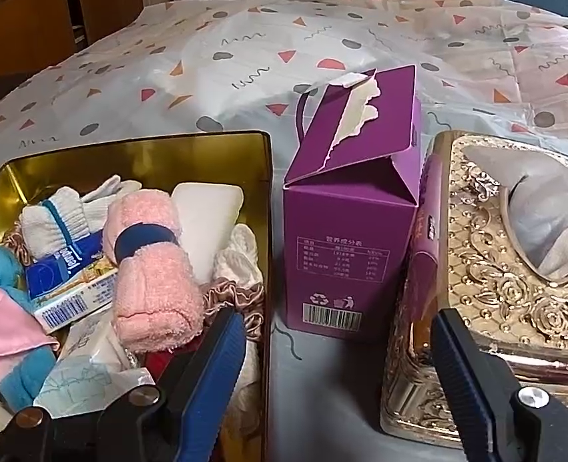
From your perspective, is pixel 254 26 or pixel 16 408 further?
pixel 254 26

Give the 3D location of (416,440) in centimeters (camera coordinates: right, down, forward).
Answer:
(6.8, 11.6, 19.6)

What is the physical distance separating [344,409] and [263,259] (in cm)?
10.2

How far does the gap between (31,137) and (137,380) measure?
1.511 ft

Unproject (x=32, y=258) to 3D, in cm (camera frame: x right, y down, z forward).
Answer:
(-19.9, 2.4, 28.0)

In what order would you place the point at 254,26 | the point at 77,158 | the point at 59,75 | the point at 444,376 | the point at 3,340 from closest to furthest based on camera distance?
the point at 444,376, the point at 3,340, the point at 77,158, the point at 254,26, the point at 59,75

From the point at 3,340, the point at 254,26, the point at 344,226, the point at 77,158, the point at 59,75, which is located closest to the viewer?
the point at 344,226

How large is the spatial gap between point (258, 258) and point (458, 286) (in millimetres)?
122

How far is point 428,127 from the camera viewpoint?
1.398 feet

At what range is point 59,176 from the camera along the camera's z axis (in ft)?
1.209

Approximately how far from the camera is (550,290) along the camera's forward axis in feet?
0.482

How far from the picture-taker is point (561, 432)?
0.057 meters

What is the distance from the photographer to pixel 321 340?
0.255m

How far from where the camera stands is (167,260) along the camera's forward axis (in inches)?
8.46

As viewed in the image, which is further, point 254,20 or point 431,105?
point 254,20

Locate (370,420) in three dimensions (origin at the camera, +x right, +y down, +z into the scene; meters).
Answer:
(0.047, 0.110, 0.214)

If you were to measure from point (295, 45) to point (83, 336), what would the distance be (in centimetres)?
50.7

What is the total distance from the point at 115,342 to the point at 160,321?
33 millimetres

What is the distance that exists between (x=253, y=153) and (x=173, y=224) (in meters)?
0.113

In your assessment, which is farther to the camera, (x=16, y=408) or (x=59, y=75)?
(x=59, y=75)

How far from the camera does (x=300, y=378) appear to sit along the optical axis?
0.779ft

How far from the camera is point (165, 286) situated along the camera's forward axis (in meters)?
0.198

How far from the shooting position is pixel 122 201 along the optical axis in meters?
0.265
